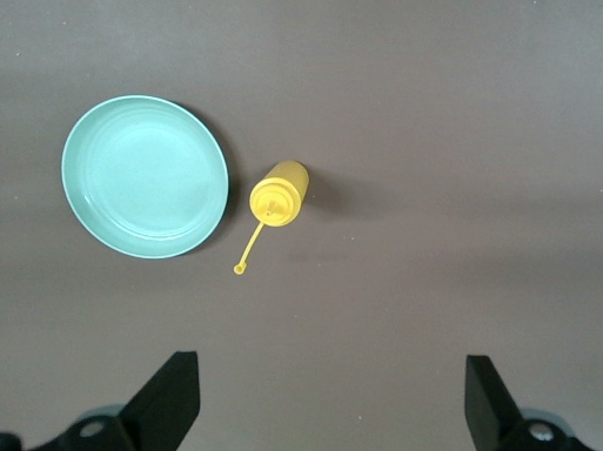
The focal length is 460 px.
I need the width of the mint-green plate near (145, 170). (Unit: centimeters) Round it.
20 cm
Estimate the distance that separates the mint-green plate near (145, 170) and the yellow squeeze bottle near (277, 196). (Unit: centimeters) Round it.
24 cm
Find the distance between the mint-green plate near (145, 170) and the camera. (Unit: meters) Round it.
0.56 m
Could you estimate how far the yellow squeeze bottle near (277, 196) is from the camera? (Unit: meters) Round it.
0.42 m
